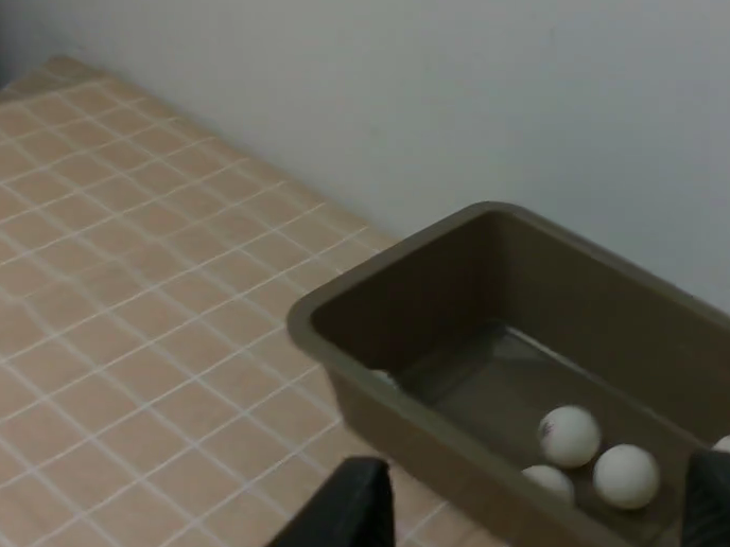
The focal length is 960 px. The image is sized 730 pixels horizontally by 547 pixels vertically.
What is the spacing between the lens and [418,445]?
56.7 centimetres

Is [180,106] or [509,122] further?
[180,106]

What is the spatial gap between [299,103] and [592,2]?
0.315 m

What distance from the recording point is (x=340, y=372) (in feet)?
1.822

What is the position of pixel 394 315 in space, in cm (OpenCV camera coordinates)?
(2.0, 2.9, 66.3)

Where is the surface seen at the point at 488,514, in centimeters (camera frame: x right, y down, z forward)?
(7.2, 14.2, 55.9)

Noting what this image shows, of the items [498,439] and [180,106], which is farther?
[180,106]

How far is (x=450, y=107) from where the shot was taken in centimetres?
72.0

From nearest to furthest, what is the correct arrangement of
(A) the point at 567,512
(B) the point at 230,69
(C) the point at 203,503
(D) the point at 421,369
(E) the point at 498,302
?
(A) the point at 567,512 < (C) the point at 203,503 < (D) the point at 421,369 < (E) the point at 498,302 < (B) the point at 230,69

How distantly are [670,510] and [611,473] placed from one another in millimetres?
53

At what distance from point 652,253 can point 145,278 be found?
37.6 centimetres

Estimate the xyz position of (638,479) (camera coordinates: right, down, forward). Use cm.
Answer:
(16.5, 12.6, 57.0)

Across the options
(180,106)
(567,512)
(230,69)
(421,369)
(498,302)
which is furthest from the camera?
(180,106)

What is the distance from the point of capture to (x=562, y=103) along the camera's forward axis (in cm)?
64.5

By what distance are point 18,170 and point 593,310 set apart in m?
0.497

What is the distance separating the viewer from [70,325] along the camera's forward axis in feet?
2.325

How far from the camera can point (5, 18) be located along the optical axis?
3.684ft

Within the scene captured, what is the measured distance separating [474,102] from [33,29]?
1.948ft

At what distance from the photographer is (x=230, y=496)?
0.593 m

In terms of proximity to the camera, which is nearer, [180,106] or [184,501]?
[184,501]

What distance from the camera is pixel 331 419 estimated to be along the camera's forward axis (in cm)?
64.7

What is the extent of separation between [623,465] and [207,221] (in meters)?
0.410

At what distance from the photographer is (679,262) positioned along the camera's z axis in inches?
24.89
